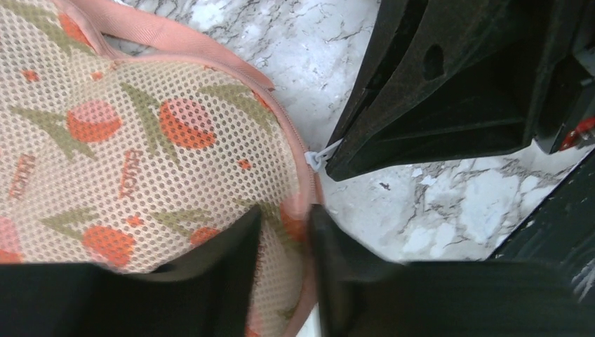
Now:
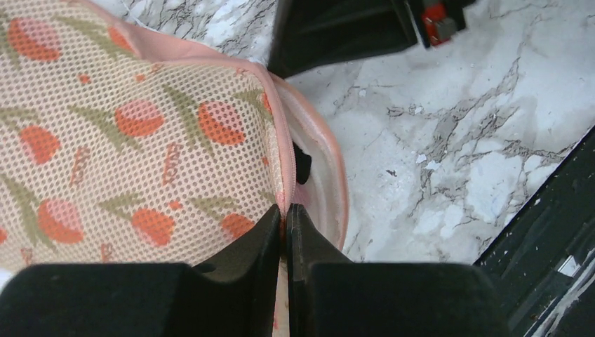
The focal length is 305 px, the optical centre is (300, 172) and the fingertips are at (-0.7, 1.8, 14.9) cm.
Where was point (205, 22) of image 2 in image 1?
[191, 3]
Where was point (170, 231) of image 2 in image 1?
[130, 251]
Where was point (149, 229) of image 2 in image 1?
[104, 249]
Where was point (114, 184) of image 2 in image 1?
[61, 198]
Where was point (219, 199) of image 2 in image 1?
[187, 212]
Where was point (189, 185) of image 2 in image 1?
[150, 198]
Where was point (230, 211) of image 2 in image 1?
[200, 225]
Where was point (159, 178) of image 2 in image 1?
[115, 190]
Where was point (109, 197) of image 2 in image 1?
[54, 213]
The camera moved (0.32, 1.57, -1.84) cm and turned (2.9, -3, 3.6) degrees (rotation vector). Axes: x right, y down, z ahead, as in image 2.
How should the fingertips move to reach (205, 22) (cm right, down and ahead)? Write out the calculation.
Same point in image 1: (191, 3)
Lens distortion: small
With the camera's turn undone = (191, 3) rotated by (-2.9, 3, -3.6) degrees = (202, 32)
Shift in y = 32 - 22 = 10 px
Pixels from centre = 32 - 172 = -140 px
Depth = (focal length * move down - pixels from centre * move ahead) / shift = (305 * 1.57 - (-140) * (-1.84)) / 10 = (478.85 - 257.6) / 10 = 221.25 / 10 = 22.1 cm
Right of the camera = (x - centre x) * depth / focal length = (205 - 300) * 22.1 / 305 = -6.9 cm
Down from the camera = (y - centre y) * depth / focal length = (22 - 172) * 22.1 / 305 = -10.9 cm
From the fingertips = (right, down, depth) - fingertips = (-6.9, -10.9, 22.1) - (-0.7, 1.8, 14.9) = (-6.2, -12.7, 7.2) cm
Would the fingertips close on that exact spot? no
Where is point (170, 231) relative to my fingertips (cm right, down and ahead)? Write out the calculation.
Same point in image 1: (130, 251)
Lens distortion: small
With the camera's turn undone = (130, 251) rotated by (-2.9, 3, -3.6) degrees = (154, 275)
Shift in y = 275 - 231 = 44 px
Pixels from centre = 275 - 172 = 103 px
Depth = (focal length * move down - pixels from centre * move ahead) / shift = (305 * 1.57 - 103 * (-1.84)) / 44 = (478.85 - (-189.52)) / 44 = 668.37 / 44 = 15.2 cm
Right of the camera = (x - centre x) * depth / focal length = (170 - 300) * 15.2 / 305 = -6.5 cm
Down from the camera = (y - centre y) * depth / focal length = (231 - 172) * 15.2 / 305 = 2.9 cm
From the fingertips = (right, down, depth) - fingertips = (-6.5, 2.9, 15.2) - (-0.7, 1.8, 14.9) = (-5.8, 1.1, 0.3) cm
Would the fingertips close on that exact spot? no
